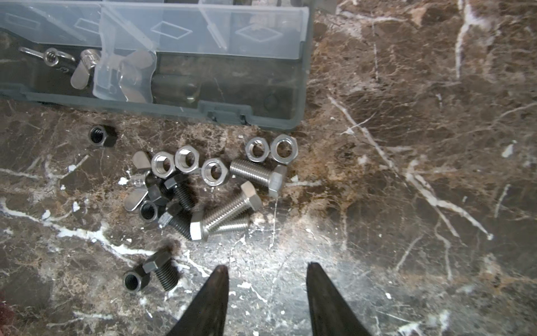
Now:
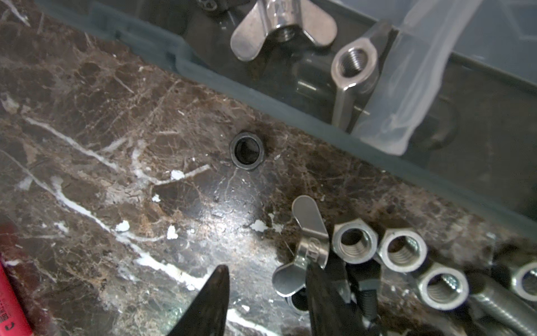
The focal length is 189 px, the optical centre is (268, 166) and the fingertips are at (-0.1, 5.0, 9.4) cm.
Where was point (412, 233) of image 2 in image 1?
[189, 147]
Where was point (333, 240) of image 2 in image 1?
[151, 167]
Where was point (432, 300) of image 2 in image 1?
[210, 181]
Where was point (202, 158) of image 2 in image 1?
[83, 152]
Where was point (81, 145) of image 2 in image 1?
[14, 171]
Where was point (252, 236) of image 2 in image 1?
[121, 189]
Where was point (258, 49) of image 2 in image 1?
[86, 81]
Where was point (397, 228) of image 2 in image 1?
[180, 148]
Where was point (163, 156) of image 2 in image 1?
[62, 159]
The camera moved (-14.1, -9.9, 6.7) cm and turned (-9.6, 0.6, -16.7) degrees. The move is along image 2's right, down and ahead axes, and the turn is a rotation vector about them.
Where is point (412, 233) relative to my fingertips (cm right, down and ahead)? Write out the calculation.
In image 1: (189, 147)
Lens distortion: small
Without the rotation = (189, 147) rotated by (9.6, -0.6, 16.7) degrees = (197, 91)
Parallax in x = 197 - 412 = -215 px
Pixels from centre = 197 - 268 = -71 px
Depth = (focal length * move right - pixels from centre * move ahead) / parallax = (189 * (-14.1) - (-71) * 6.7) / (-215) = (-2664.9 - (-475.7)) / (-215) = -2189.2 / (-215) = 10.2 cm
Right of the camera ≈ 7.8 cm
Down from the camera ≈ 3.4 cm
Offset = (right, down, depth) - fingertips = (7.8, 3.4, 10.2) - (-0.1, 5.0, 9.4) = (7.9, -1.6, 0.8) cm
Between the fingers? no
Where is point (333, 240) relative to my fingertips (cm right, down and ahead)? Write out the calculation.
In image 1: (151, 167)
Lens distortion: small
Without the rotation = (151, 167) rotated by (9.6, -0.6, 16.7) degrees = (154, 100)
Parallax in x = 154 - 333 = -179 px
Pixels from centre = 154 - 268 = -114 px
Depth = (focal length * move right - pixels from centre * move ahead) / parallax = (189 * (-14.1) - (-114) * 6.7) / (-179) = (-2664.9 - (-763.8)) / (-179) = -1901.1 / (-179) = 10.6 cm
Right of the camera ≈ 3.6 cm
Down from the camera ≈ 3.9 cm
Offset = (right, down, depth) - fingertips = (3.6, 3.9, 10.6) - (-0.1, 5.0, 9.4) = (3.7, -1.1, 1.2) cm
Between the fingers? no
